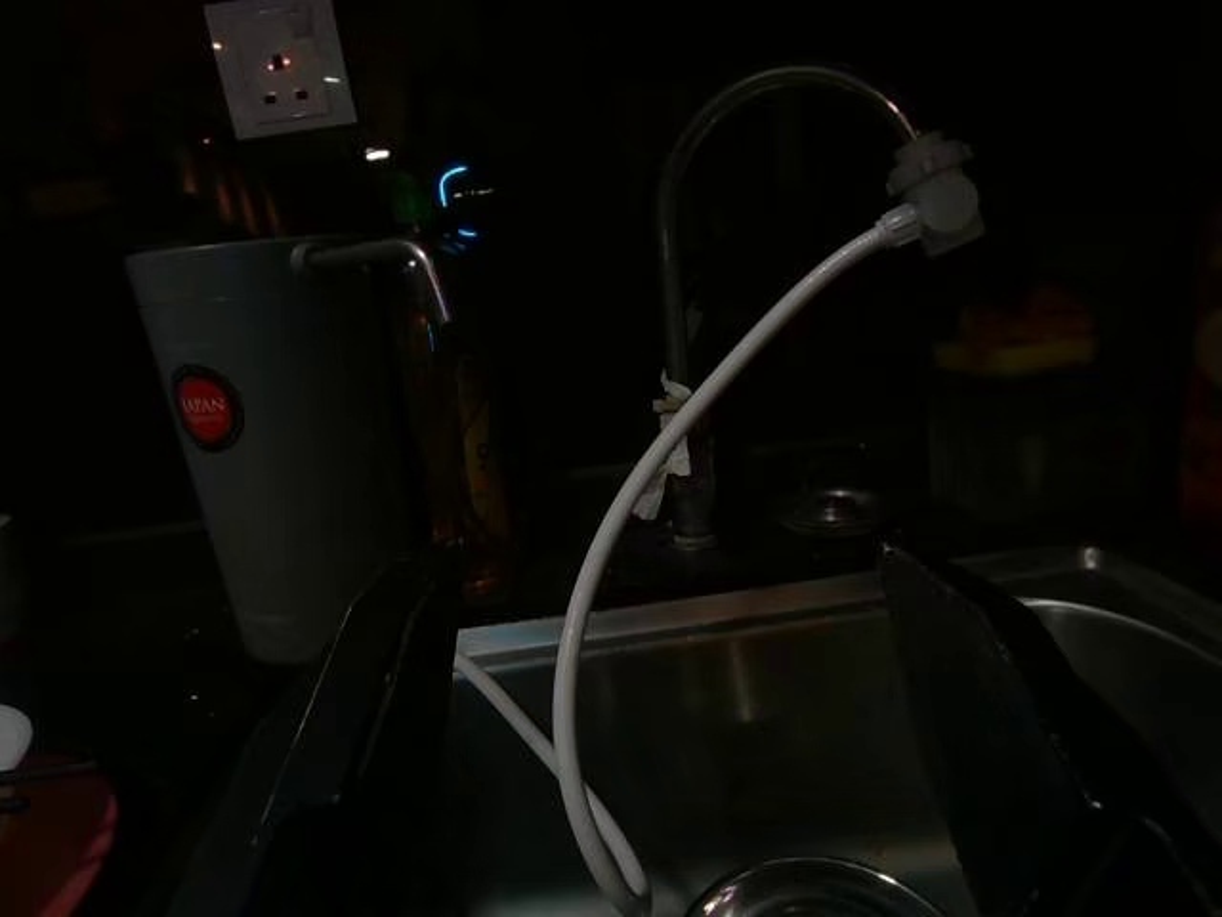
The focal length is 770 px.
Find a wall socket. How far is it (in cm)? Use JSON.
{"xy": [277, 48], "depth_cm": 49.7}
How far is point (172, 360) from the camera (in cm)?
41.1
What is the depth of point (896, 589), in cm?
10.1
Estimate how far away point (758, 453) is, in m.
0.592
